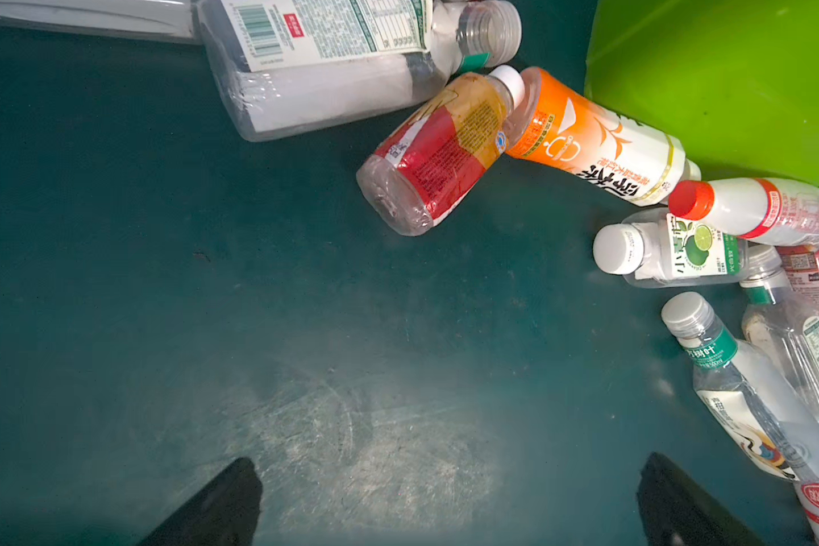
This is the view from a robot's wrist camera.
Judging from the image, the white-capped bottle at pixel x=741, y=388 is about 0.207m long.
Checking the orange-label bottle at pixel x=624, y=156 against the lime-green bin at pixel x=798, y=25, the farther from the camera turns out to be the orange-label bottle.
